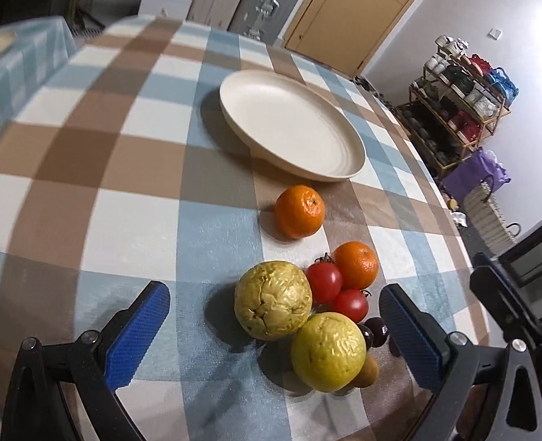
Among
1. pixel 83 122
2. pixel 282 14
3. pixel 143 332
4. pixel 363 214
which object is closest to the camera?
pixel 143 332

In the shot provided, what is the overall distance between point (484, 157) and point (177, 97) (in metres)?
2.09

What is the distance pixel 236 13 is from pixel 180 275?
2.13 metres

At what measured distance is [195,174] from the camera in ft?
0.87

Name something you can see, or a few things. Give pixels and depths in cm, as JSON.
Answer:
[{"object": "cream plate", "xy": [293, 126], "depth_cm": 39.6}]

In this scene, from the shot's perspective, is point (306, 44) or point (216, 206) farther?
point (306, 44)

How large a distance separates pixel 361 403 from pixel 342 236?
206 millimetres

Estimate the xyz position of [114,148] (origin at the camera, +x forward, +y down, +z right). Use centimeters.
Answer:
(23.3, -7.8, -17.4)

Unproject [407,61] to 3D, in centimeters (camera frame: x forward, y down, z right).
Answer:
(237.7, -199.3, 172.1)

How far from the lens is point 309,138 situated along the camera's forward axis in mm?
396

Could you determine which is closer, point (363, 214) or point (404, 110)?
point (363, 214)

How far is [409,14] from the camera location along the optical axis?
215.8 cm

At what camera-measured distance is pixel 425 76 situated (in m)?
1.89

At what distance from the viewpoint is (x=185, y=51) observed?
0.41 metres

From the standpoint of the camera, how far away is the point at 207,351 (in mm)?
177

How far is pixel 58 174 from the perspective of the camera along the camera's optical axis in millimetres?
186

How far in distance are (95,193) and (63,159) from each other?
0.216 ft

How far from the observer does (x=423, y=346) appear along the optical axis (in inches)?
2.71
